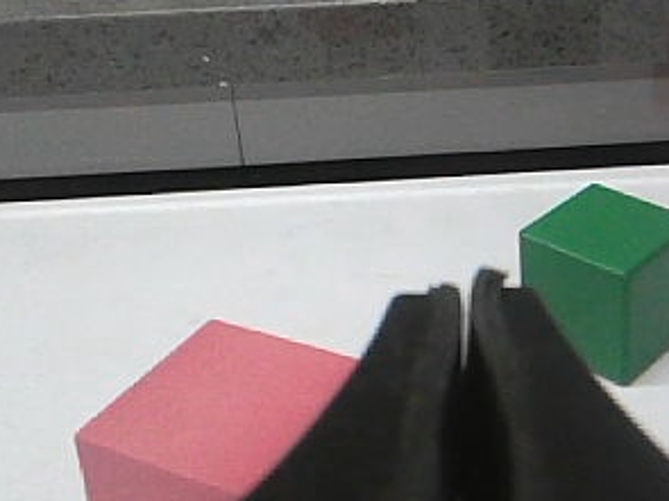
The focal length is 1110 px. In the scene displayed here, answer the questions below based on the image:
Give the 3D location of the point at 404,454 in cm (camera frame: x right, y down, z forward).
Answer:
(0.5, 1.5, 8.4)

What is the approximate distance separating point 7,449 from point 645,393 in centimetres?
22.6

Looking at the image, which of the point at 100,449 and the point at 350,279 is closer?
the point at 100,449

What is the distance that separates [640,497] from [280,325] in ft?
1.289

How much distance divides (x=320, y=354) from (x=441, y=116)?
23.5cm

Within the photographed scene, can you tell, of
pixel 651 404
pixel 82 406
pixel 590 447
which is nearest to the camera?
pixel 590 447

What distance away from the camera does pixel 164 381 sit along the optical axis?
13.43 inches

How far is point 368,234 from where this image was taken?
0.519 meters

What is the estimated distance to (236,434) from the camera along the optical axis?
316 millimetres

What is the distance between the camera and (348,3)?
1.685ft

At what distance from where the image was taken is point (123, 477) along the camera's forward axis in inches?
12.66

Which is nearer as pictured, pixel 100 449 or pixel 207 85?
pixel 100 449

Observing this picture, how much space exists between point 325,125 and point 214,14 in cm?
7.9

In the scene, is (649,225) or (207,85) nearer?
(649,225)

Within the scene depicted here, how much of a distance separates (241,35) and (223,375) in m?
0.231

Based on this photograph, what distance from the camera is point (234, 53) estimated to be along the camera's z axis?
531mm

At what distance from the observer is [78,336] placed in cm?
47.6

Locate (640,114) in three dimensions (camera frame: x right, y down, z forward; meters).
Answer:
(0.151, -0.066, 0.536)

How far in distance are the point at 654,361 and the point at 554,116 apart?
6.56 inches

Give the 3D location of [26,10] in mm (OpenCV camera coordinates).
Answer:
(-147, -116, 544)

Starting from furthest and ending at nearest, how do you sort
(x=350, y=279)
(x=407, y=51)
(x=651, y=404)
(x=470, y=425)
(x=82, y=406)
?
(x=407, y=51)
(x=350, y=279)
(x=82, y=406)
(x=651, y=404)
(x=470, y=425)

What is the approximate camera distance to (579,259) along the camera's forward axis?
1.293 ft

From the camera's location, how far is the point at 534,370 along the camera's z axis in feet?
0.322
